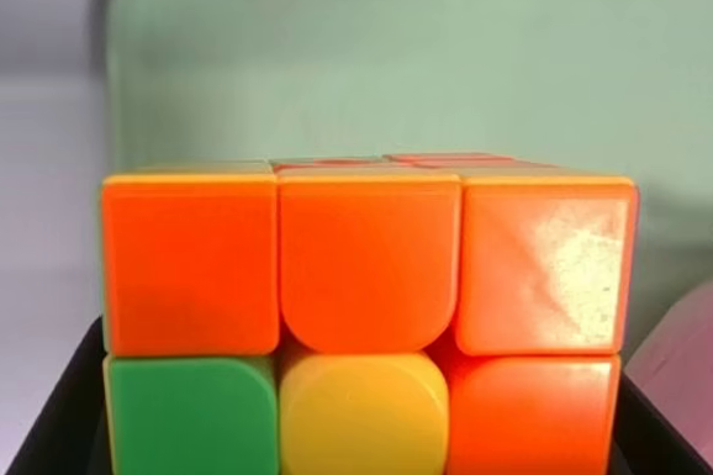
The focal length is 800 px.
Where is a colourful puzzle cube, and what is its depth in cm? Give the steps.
Location: (364, 302)
Opposite edges: (109, 406), (614, 398)
Apparent size = √((614 − 109)² + (406 − 398)²) = 505 px
Physical size ≈ 6.0 cm
Depth = focal length × physical size / apparent size = 800 × 6.0 / 505 = 9.5 cm
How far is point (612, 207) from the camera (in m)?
0.087
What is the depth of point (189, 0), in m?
0.233
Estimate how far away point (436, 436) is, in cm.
9.5
